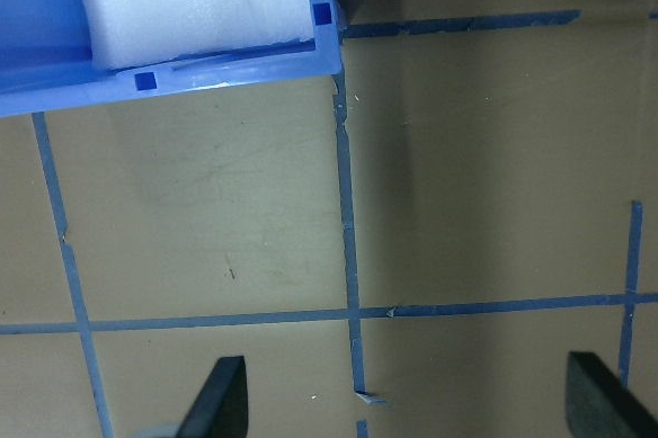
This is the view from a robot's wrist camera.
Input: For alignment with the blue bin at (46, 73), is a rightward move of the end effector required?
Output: No.
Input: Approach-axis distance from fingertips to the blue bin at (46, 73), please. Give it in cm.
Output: 17.8 cm.
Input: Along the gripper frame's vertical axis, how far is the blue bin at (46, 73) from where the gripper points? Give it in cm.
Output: Up: 10.5 cm.
